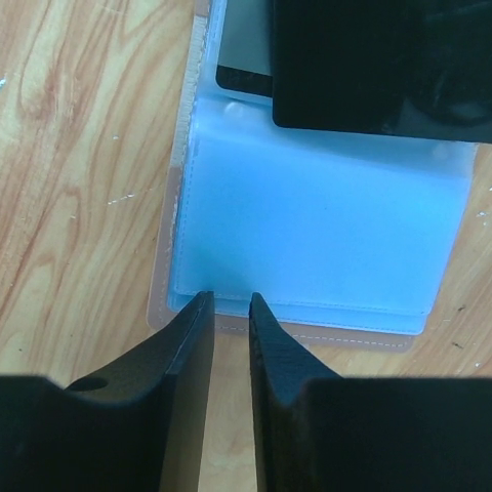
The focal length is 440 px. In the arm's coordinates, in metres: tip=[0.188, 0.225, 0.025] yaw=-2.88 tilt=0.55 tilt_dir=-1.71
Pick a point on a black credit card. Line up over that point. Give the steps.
Black credit card: pixel (440, 82)
Where the gripper would land: (227, 298)
Offset right in the picture ≈ 0.047 m
Offset up in the picture ≈ 0.070 m
Picture right, in the arm's axes = (cos(yaw), sin(yaw)) = (cos(-2.88), sin(-2.88)) = (-0.966, -0.259)
Picture up, in the arm's axes = (-sin(yaw), cos(yaw)) = (0.259, -0.966)
Move = offset right × picture right + offset up × picture up = 0.047 × (-0.966, -0.259) + 0.070 × (0.259, -0.966) = (-0.027, -0.080) m
New position = tip + move = (0.188, 0.225) + (-0.027, -0.080) = (0.161, 0.145) m
Distance to move = √((-0.027)² + (-0.080)²) = 0.084 m
Lined up before the move (within 0.02 m)? 0.084 ≥ 0.02, so no
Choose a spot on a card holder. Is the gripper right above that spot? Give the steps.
Card holder: pixel (328, 236)
Where the gripper would land: (227, 298)
Offset right in the picture ≈ 0.033 m
Offset up in the picture ≈ 0.021 m
Picture right, in the arm's axes = (cos(yaw), sin(yaw)) = (cos(-2.88), sin(-2.88)) = (-0.966, -0.259)
Picture up, in the arm's axes = (-sin(yaw), cos(yaw)) = (0.259, -0.966)
Move = offset right × picture right + offset up × picture up = 0.033 × (-0.966, -0.259) + 0.021 × (0.259, -0.966) = (-0.026, -0.029) m
New position = tip + move = (0.188, 0.225) + (-0.026, -0.029) = (0.162, 0.196) m
Distance to move = √((-0.026)² + (-0.029)²) = 0.039 m
Lined up (within 0.02 m)? 0.039 ≥ 0.02, so no
